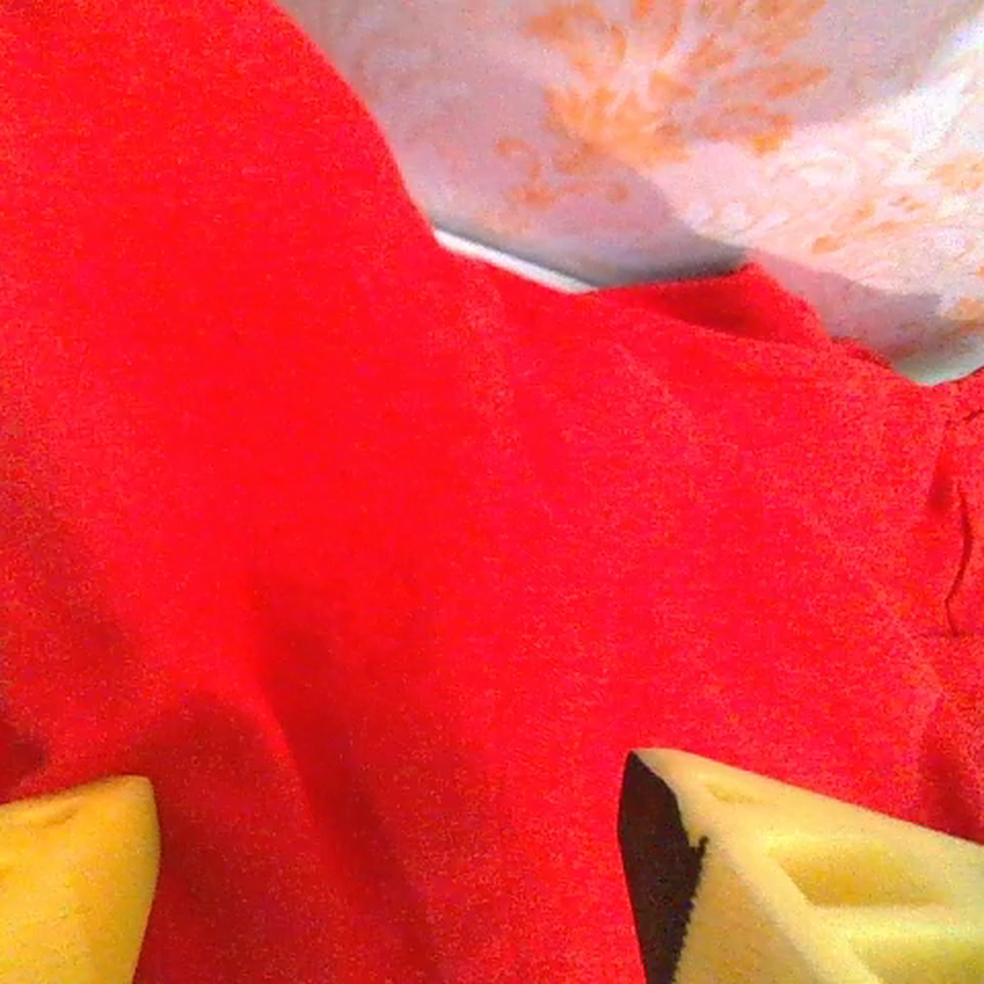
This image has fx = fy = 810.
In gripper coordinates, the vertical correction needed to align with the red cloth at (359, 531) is 0.021 m up.
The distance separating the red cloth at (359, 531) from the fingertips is 0.033 m.
